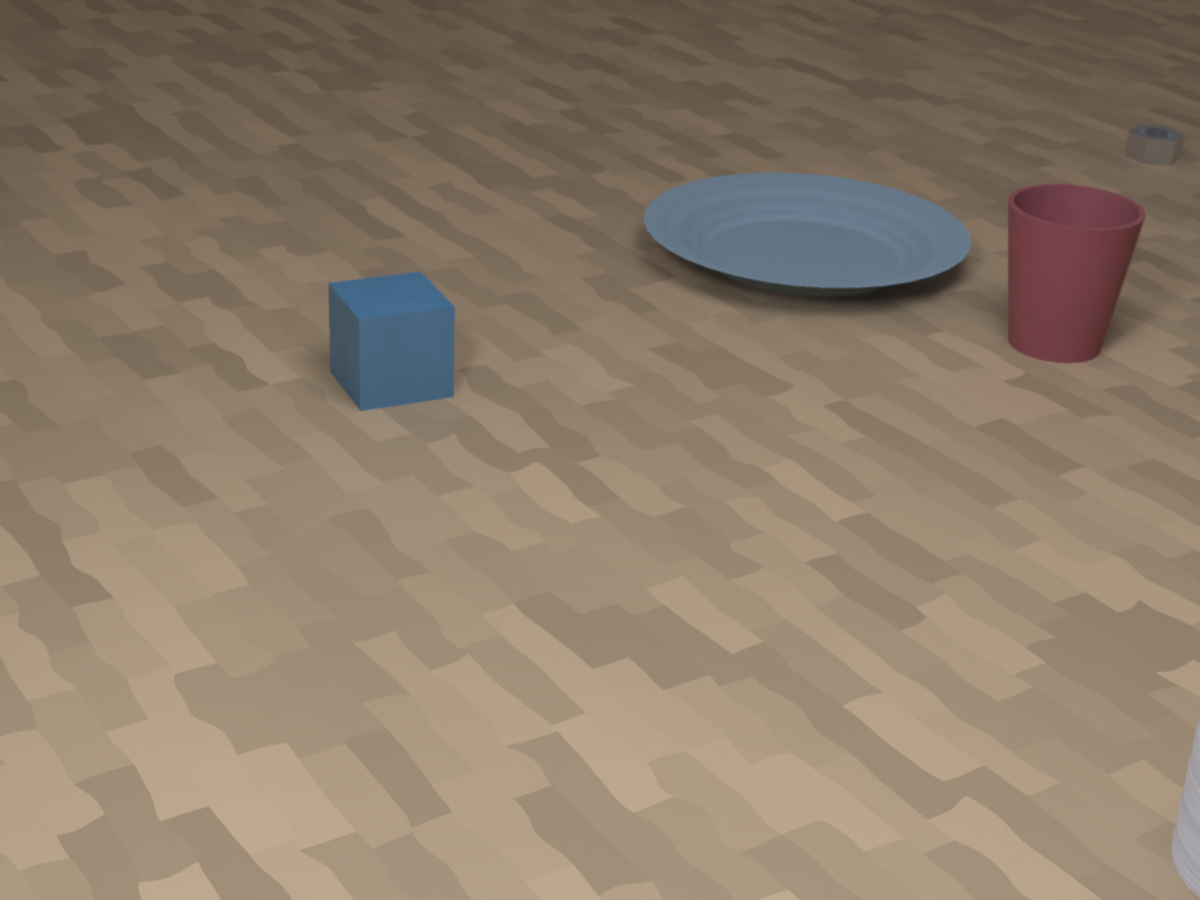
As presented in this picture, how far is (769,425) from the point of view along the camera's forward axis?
918mm

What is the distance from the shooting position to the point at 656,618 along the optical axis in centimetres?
76.1

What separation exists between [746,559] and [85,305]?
1.319 feet

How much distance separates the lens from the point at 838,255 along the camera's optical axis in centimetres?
110.9

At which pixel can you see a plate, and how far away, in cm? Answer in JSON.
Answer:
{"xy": [807, 232], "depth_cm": 114.0}

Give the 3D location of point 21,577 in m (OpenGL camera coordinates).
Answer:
(-0.226, -0.050, -0.767)

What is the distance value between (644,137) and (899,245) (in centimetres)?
24.5

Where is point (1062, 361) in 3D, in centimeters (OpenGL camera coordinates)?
(23.5, 4.5, -99.7)

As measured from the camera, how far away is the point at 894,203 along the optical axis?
1.155 meters

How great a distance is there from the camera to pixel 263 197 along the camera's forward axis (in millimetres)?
1165

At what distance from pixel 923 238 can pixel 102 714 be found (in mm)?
600

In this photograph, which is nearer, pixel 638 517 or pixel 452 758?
pixel 452 758

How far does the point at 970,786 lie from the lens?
67.2 cm

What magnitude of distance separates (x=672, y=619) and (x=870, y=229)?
449mm

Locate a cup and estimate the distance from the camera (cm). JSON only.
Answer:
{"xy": [1067, 267], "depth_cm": 96.7}

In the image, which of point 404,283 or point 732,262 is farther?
point 732,262

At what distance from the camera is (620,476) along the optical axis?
2.840ft

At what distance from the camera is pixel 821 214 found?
116.0cm

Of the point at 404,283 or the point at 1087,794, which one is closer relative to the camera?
the point at 1087,794
